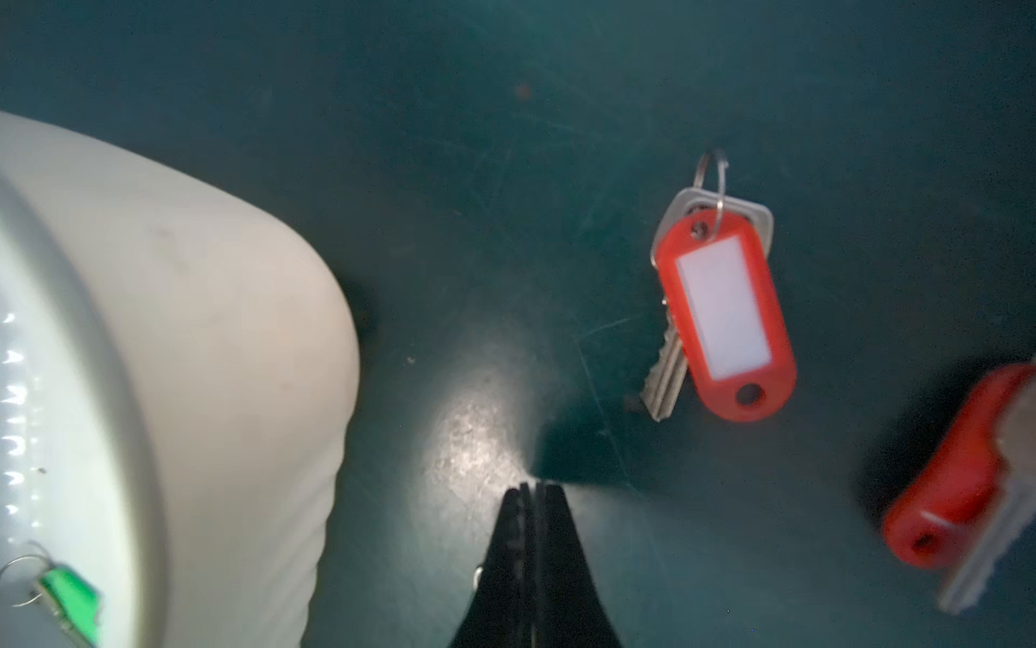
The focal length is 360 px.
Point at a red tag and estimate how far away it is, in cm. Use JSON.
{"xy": [714, 273], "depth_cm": 8.1}
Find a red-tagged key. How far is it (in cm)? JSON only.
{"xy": [926, 527], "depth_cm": 7.9}
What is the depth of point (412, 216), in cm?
10.1
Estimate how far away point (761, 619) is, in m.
0.097
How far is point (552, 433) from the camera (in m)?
0.101
